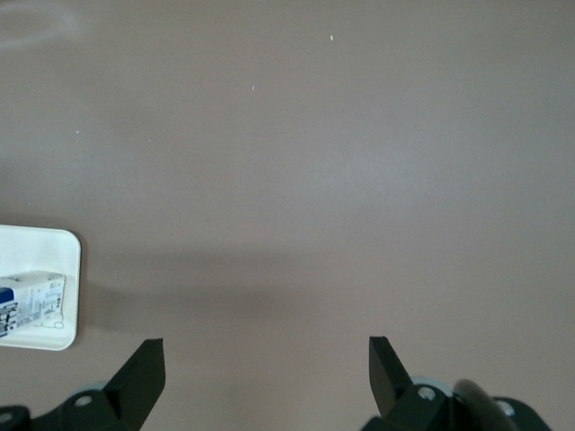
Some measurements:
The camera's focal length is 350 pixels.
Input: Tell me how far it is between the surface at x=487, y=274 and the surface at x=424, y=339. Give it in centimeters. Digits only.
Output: 15.4
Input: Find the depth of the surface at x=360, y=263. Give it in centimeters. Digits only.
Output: 59.8
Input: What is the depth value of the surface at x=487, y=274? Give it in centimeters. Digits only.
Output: 58.4
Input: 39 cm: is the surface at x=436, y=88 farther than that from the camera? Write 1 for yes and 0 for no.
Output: 1
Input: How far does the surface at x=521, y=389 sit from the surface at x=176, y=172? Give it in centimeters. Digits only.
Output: 70.3
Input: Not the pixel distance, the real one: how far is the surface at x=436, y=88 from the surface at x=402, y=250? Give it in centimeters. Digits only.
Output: 27.7
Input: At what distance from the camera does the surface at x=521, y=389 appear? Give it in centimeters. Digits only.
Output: 58.8
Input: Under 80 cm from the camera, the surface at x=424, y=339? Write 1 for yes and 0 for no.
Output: 1
